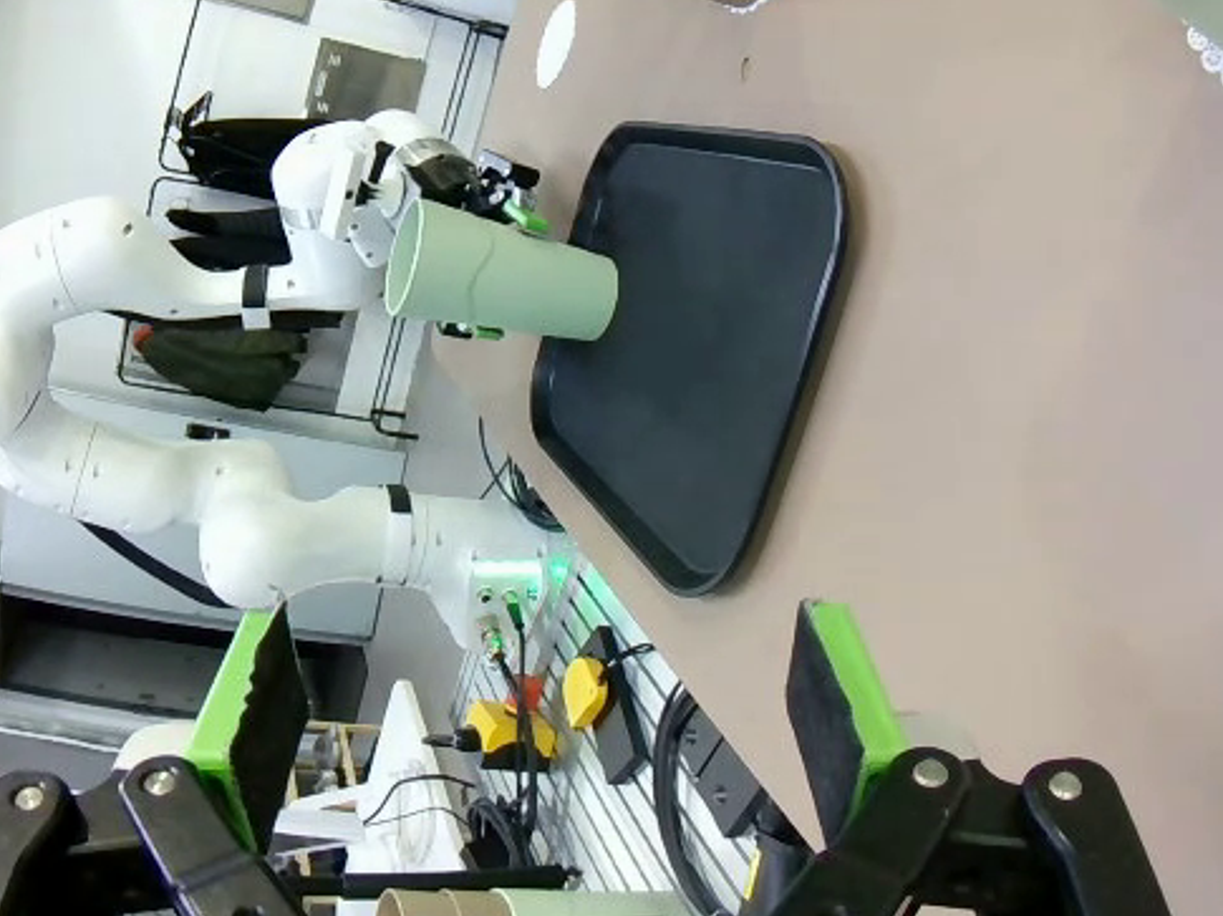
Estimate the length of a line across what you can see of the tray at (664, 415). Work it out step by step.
Physical span ≈ 26.5 cm
Edges: (629, 543), (740, 131)
Span in the image = sqrt((740 - 629)^2 + (543 - 131)^2) = 427 px
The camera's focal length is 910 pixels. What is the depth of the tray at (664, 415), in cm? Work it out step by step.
Distance = focal length * physical span / span in the image = 910 * 26.5 / 427 = 56.5 cm
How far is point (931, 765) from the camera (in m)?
0.094
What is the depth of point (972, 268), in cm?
35.7
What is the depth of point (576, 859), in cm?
85.3
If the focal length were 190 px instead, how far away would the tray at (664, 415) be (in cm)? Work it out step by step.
Distance = focal length * physical span / span in the image = 190 * 26.5 / 427 = 11.8 cm
